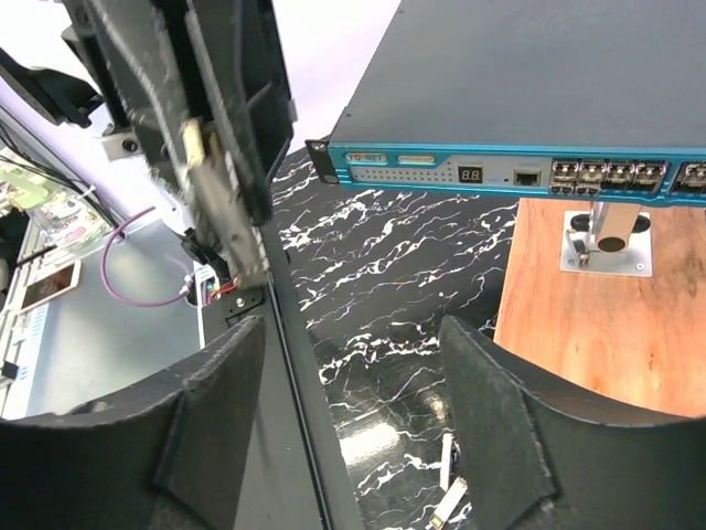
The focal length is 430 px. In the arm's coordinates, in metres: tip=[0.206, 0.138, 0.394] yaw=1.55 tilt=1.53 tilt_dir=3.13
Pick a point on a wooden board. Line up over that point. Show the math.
Wooden board: pixel (626, 337)
Spot straight below the gripper: (463, 509)
Gap right in the image ≈ 0.204 m
Gap up in the image ≈ 0.156 m
Image right, in the arm's axes = (cos(yaw), sin(yaw)) = (cos(1.55), sin(1.55)) = (0.021, 1.000)
Image up, in the arm's axes = (-sin(yaw), cos(yaw)) = (-1.000, 0.021)
Move = gap right × image right + gap up × image up = 0.204 × (0.021, 1.000) + 0.156 × (-1.000, 0.021) = (-0.152, 0.207) m
Goal = tip + move = (0.206, 0.138) + (-0.152, 0.207) = (0.054, 0.345) m
Distance to move = √((-0.152)² + 0.207²) = 0.257 m
Lined up already (within 0.02 m)? 0.257 ≥ 0.02, so no
